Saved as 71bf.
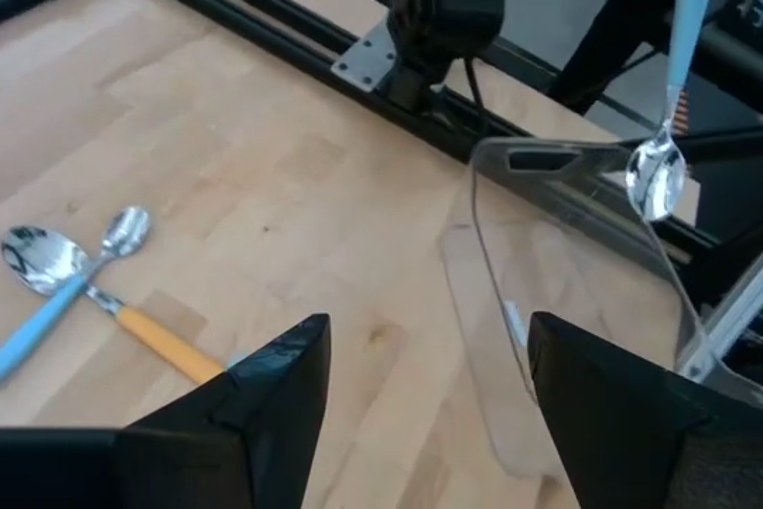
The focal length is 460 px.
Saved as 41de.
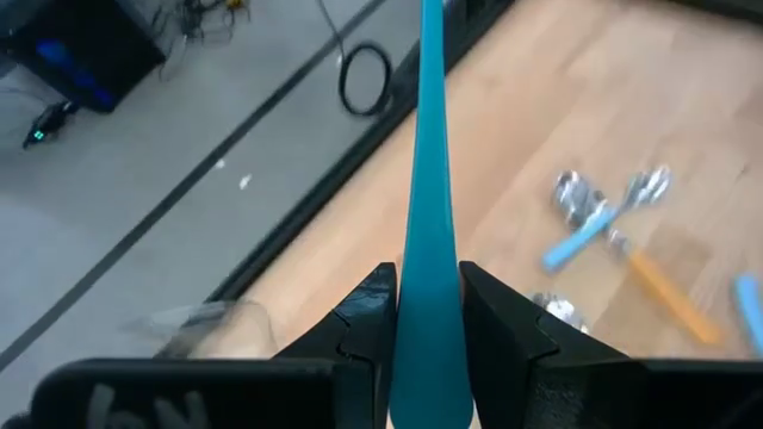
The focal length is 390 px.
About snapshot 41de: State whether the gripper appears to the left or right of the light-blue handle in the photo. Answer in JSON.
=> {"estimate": "left"}
